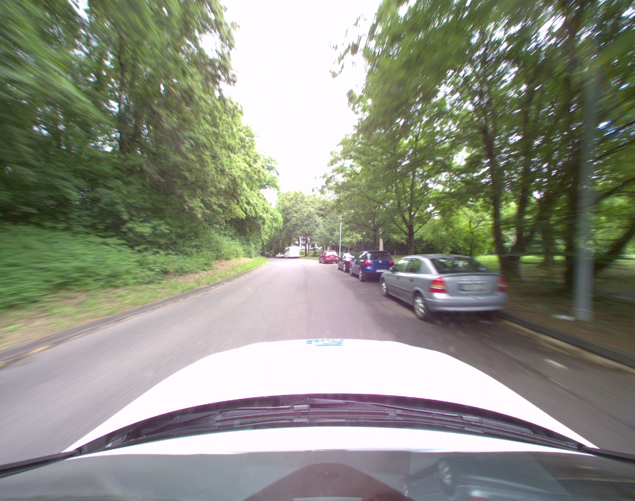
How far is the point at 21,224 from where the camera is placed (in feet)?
25.0

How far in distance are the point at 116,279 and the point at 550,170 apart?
41.3ft

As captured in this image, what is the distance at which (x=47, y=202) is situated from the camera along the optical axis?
7452 millimetres

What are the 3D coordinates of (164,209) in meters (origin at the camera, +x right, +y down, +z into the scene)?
(-7.30, -1.81, 11.05)

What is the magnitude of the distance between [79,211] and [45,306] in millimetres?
6107

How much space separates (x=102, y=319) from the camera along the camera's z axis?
4.94 m

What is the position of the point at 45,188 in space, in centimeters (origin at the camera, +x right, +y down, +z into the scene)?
(-875, -190, 752)

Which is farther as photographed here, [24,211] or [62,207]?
[62,207]

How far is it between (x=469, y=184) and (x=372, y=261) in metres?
4.93

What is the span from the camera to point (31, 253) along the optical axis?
20.0 feet

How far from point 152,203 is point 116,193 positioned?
47.5 inches

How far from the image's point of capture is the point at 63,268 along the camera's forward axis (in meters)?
5.73

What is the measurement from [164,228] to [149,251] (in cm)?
122

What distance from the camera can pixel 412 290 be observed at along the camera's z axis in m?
5.48

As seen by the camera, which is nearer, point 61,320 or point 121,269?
point 61,320

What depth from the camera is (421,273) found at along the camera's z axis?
5329mm

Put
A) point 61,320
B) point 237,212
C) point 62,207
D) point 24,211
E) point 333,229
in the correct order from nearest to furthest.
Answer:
point 61,320 < point 24,211 < point 62,207 < point 237,212 < point 333,229

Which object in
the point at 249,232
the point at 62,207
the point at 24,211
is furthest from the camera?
the point at 249,232

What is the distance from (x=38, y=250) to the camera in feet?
20.9

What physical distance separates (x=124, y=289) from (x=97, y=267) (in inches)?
34.4

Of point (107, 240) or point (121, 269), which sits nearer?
point (121, 269)

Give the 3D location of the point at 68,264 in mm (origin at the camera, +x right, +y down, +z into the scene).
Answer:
(-6674, 387, 6260)

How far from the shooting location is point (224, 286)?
10.5m
